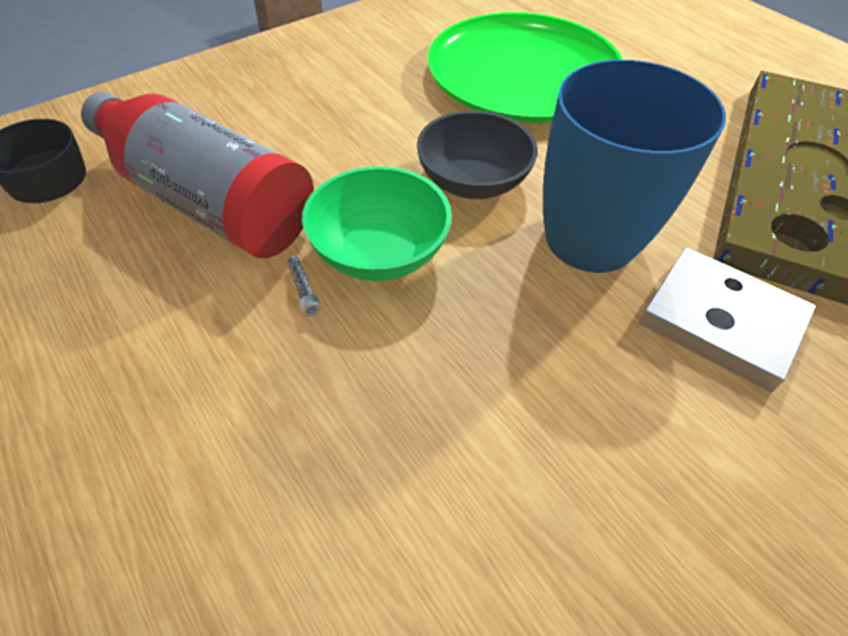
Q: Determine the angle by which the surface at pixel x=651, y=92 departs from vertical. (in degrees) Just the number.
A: 1
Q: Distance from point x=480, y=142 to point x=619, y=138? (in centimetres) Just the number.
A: 10.3
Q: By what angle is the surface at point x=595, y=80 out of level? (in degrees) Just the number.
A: 90
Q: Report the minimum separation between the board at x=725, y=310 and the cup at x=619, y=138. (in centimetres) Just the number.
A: 1.9
